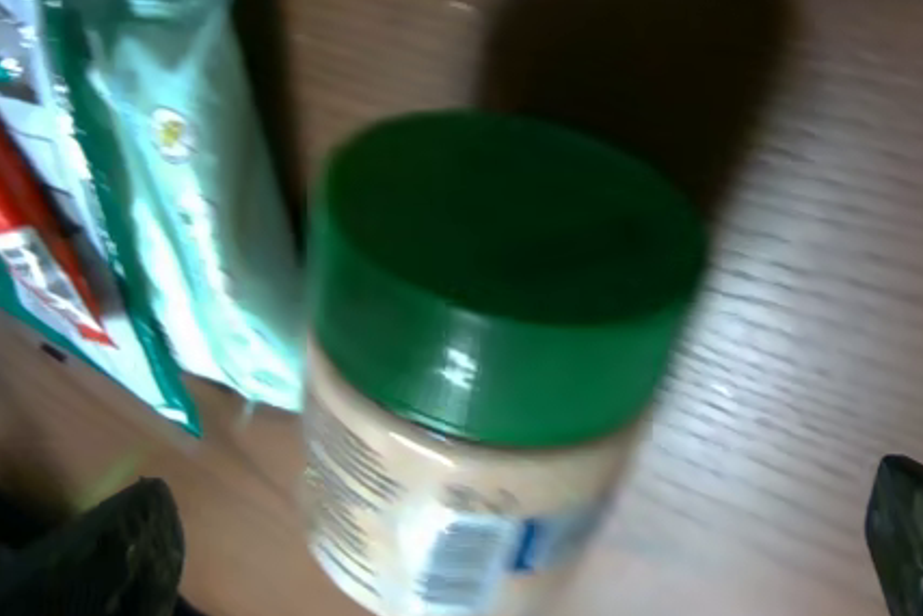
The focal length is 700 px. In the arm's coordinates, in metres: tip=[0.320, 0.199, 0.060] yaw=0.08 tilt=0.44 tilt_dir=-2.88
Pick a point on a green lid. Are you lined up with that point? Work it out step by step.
Green lid: pixel (506, 251)
Going straight down, the gripper lands at: (546, 464)
Gap right in the image ≈ -0.012 m
Gap up in the image ≈ 0.029 m
Image right, in the arm's axes = (cos(yaw), sin(yaw)) = (cos(0.08), sin(0.08)) = (0.997, 0.080)
Image up, in the arm's axes = (-sin(yaw), cos(yaw)) = (-0.080, 0.997)
Move = gap right * image right + gap up * image up = -0.012 * (0.997, 0.080) + 0.029 * (-0.080, 0.997) = (-0.014, 0.028) m
Target = tip + move = (0.320, 0.199) + (-0.014, 0.028) = (0.306, 0.227) m
Distance to move = sqrt((-0.014)^2 + 0.028^2) = 0.031 m
Lined up (within 0.02 m)? 0.031 >= 0.02, so no
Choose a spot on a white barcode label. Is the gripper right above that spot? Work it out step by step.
White barcode label: pixel (467, 556)
Going straight down, the gripper lands at: (546, 464)
Gap right in the image ≈ -0.012 m
Gap up in the image ≈ -0.022 m
Image right, in the arm's axes = (cos(yaw), sin(yaw)) = (cos(0.08), sin(0.08)) = (0.997, 0.080)
Image up, in the arm's axes = (-sin(yaw), cos(yaw)) = (-0.080, 0.997)
Move = gap right * image right + gap up * image up = -0.012 * (0.997, 0.080) + (-0.022) * (-0.080, 0.997) = (-0.010, -0.023) m
Target = tip + move = (0.320, 0.199) + (-0.010, -0.023) = (0.310, 0.176) m
Distance to move = sqrt((-0.010)^2 + (-0.023)^2) = 0.025 m
Lined up (within 0.02 m)? 0.025 >= 0.02, so no
